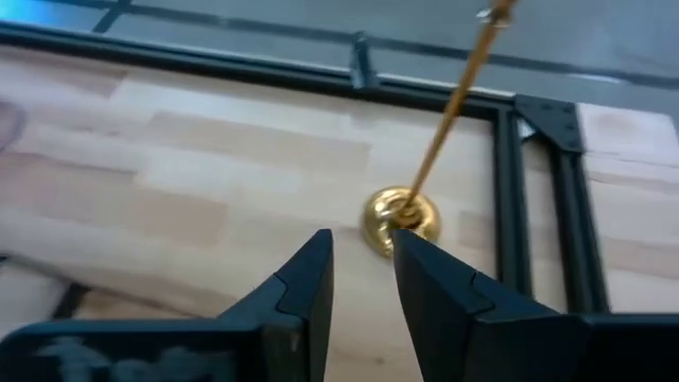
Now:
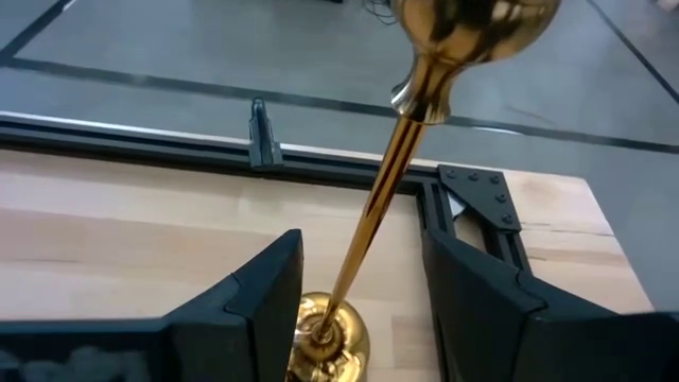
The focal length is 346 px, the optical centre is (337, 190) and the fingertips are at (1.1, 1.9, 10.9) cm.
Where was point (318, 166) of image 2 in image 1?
[411, 91]
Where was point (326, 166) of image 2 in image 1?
[417, 92]
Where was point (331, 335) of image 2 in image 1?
[413, 211]
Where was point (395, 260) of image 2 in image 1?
[467, 170]
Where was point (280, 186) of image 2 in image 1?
[376, 107]
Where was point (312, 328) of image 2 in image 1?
[398, 207]
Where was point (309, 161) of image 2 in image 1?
[403, 87]
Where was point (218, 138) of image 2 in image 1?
[324, 66]
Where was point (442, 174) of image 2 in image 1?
[517, 102]
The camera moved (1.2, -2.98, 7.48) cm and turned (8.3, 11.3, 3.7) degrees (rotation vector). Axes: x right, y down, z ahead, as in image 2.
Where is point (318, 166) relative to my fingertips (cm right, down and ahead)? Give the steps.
In image 1: (411, 91)
Lens distortion: small
With the camera's turn undone = (411, 91) rotated by (-8.3, -11.3, -3.7) degrees = (336, 143)
Shift in y = 143 - 166 = -23 px
Pixels from centre = 143 - 190 = -47 px
Depth = (focal length · move down - pixels from centre · move ahead) / shift = (346 · (-2.98) - (-47) · 7.48) / (-23) = (-1031.08 - (-351.56)) / (-23) = -679.52 / (-23) = 29.5 cm
Right of the camera = (x - centre x) · depth / focal length = (318 - 337) · 29.5 / 346 = -1.6 cm
Down from the camera = (y - centre y) · depth / focal length = (166 - 190) · 29.5 / 346 = -2.0 cm
Offset = (right, down, depth) - fingertips = (-1.6, -2.0, 29.5) - (1.1, 1.9, 10.9) = (-2.7, -3.9, 18.6) cm
Would closing now pinch that exact spot? no
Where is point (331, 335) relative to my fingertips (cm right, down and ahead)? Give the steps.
In image 1: (413, 211)
Lens distortion: small
With the camera's turn undone = (413, 211) rotated by (-8.3, -11.3, -3.7) degrees = (347, 258)
Shift in y = 258 - 335 = -77 px
Pixels from centre = 258 - 190 = 68 px
Depth = (focal length · move down - pixels from centre · move ahead) / shift = (346 · (-2.98) - 68 · 7.48) / (-77) = (-1031.08 - 508.64) / (-77) = -1539.72 / (-77) = 20.0 cm
Right of the camera = (x - centre x) · depth / focal length = (331 - 337) · 20.0 / 346 = -0.3 cm
Down from the camera = (y - centre y) · depth / focal length = (335 - 190) · 20.0 / 346 = 8.4 cm
Offset = (right, down, depth) - fingertips = (-0.3, 8.4, 20.0) - (1.1, 1.9, 10.9) = (-1.4, 6.5, 9.1) cm
Would closing now pinch that exact spot? no
